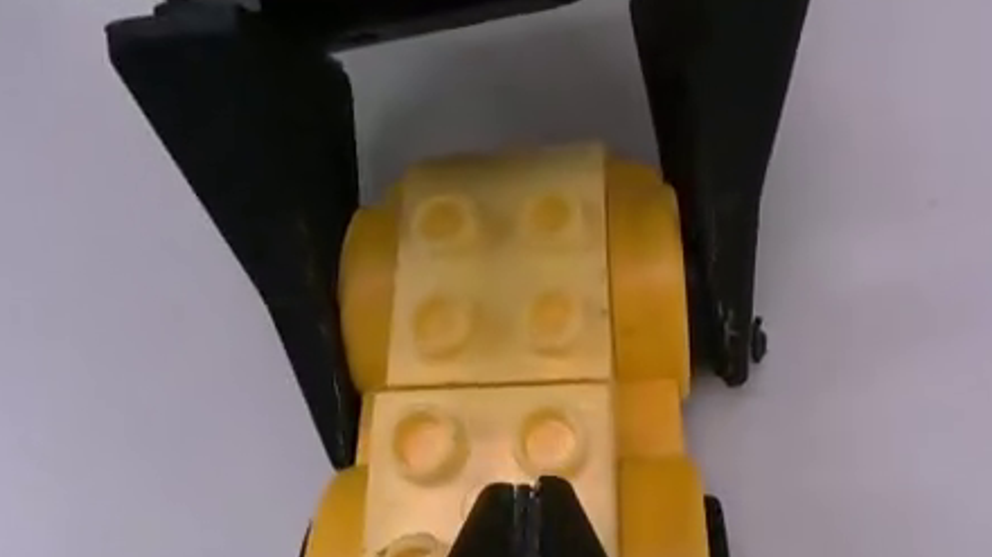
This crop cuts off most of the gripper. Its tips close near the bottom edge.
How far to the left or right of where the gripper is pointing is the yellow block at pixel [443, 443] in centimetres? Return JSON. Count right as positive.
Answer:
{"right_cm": -1.1}
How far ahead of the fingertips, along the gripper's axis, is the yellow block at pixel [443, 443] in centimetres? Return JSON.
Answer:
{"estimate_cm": 2.1}
